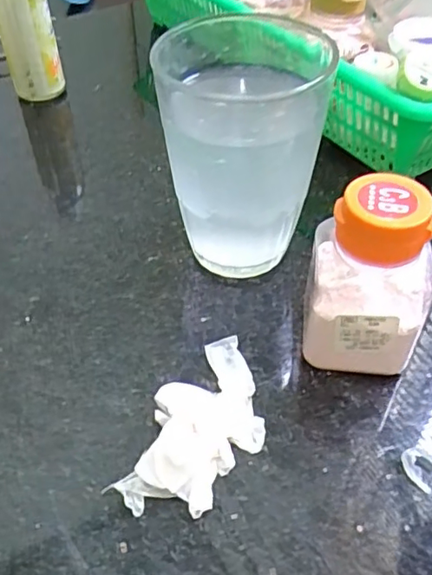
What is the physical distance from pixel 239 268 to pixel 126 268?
0.179ft

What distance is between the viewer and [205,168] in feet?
0.712

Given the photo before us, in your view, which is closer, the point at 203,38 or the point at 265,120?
the point at 265,120

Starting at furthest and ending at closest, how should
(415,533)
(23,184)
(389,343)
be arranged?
1. (23,184)
2. (389,343)
3. (415,533)

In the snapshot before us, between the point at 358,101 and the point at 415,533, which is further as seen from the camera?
the point at 358,101

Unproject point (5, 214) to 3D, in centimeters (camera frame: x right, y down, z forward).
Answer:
(-11.1, -3.8, 30.3)

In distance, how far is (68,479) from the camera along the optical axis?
0.654ft

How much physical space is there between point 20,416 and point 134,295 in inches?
2.90

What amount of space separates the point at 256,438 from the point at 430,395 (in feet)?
0.230

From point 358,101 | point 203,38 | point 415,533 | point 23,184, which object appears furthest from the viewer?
point 23,184

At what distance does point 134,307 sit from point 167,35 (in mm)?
111

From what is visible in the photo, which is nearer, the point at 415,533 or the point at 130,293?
the point at 415,533

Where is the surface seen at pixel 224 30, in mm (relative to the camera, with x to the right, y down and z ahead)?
(3, -102, 234)

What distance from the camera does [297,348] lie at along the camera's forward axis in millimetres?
236

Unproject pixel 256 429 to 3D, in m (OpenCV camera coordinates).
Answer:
(0.015, 0.052, 0.210)

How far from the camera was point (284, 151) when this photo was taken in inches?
8.34

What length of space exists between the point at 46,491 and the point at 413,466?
12.8 centimetres

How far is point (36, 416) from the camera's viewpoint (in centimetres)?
21.6

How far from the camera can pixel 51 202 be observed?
302 millimetres

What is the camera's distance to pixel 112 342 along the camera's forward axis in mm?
241

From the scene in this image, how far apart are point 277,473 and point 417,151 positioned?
176mm

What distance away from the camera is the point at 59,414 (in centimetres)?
21.7

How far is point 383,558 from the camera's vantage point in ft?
0.591
